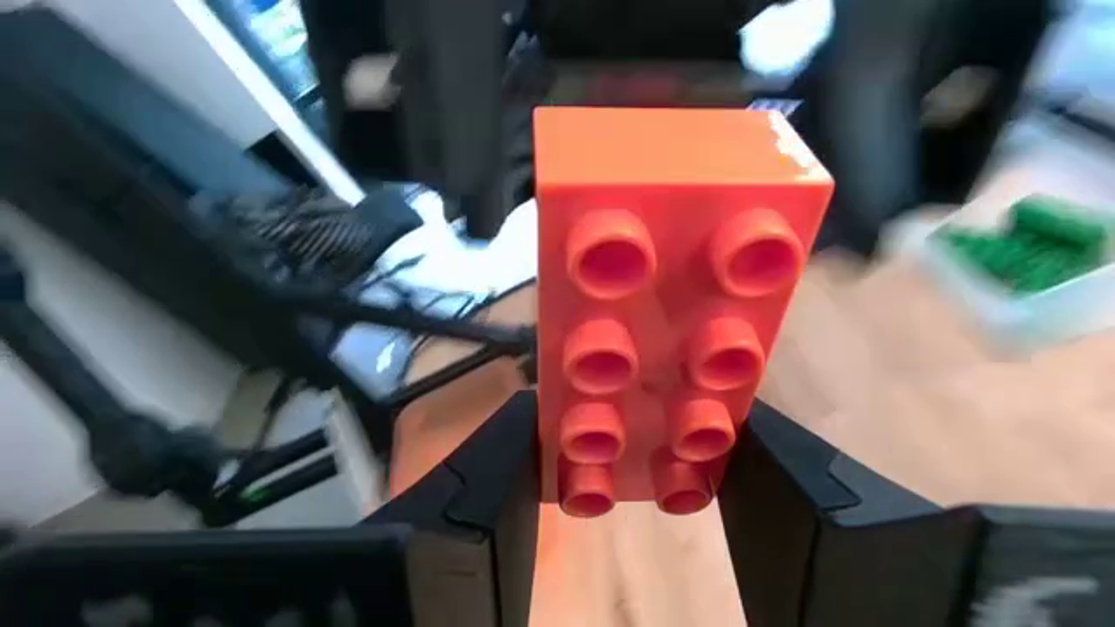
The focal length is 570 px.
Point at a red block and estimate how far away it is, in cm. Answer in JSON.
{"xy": [687, 190], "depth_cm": 6.3}
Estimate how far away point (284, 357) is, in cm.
53.8
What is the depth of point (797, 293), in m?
0.524
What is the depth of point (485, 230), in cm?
9.8
